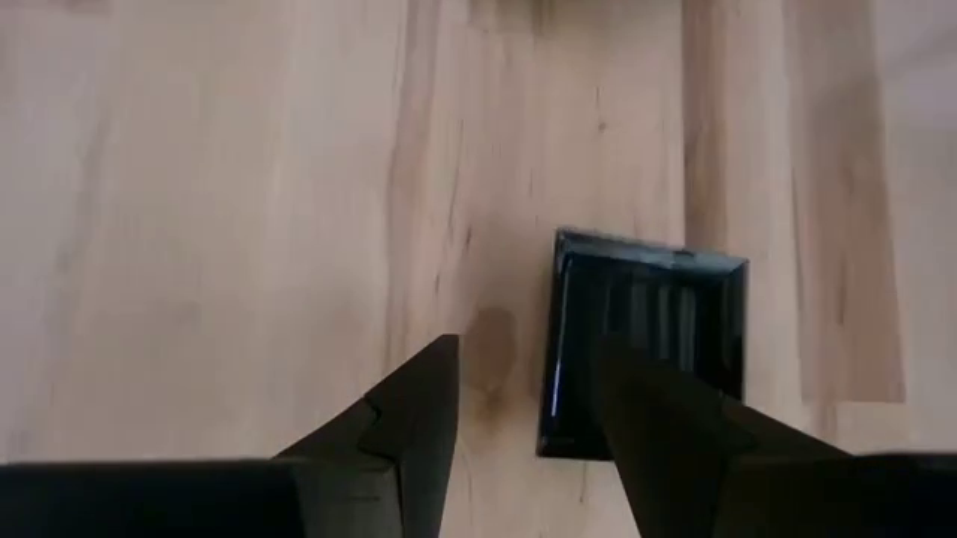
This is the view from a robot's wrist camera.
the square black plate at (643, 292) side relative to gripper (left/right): right
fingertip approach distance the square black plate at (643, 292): 3.7 centimetres
